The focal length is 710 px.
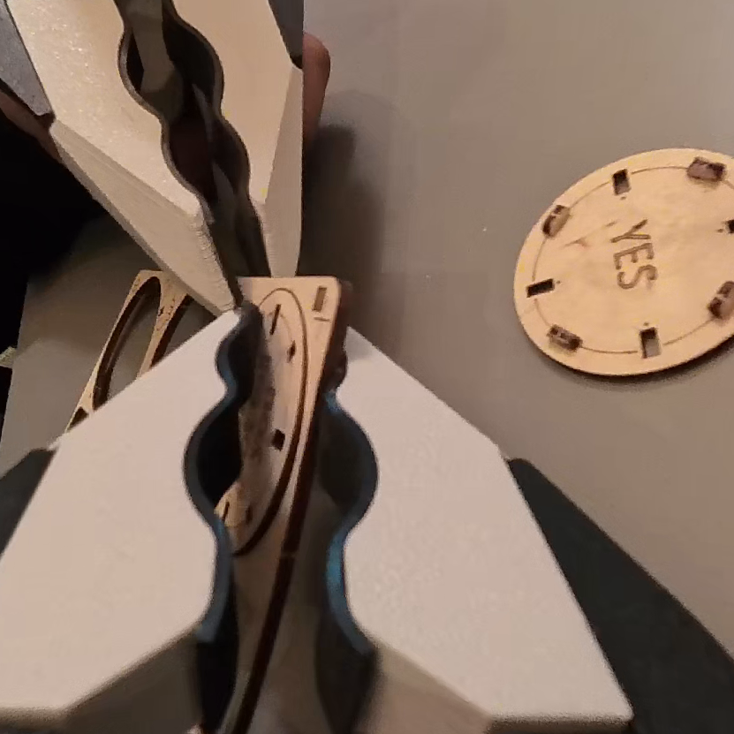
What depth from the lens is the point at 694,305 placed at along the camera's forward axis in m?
0.148

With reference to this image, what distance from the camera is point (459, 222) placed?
7.67 inches

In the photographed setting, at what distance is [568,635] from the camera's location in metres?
0.073

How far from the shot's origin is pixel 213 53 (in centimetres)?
17.1

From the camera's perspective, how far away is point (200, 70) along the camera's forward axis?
180mm

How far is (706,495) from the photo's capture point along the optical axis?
5.34 inches

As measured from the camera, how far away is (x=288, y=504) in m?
0.114

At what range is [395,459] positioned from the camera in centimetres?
9.4

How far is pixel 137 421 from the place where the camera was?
0.097 meters
